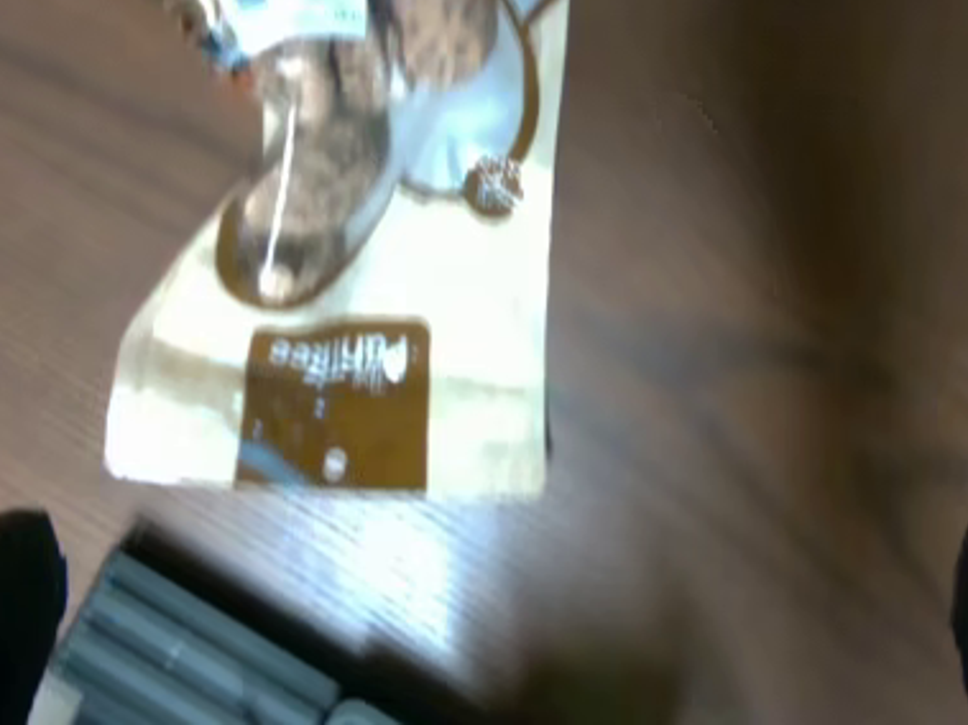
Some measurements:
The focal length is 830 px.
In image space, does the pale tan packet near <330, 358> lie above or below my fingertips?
above
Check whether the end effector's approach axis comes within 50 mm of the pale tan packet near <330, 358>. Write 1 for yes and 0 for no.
0
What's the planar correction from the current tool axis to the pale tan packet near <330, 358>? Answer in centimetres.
4.6 cm left, 9.6 cm down
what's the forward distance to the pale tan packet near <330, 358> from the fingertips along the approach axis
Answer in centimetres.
19.5 cm
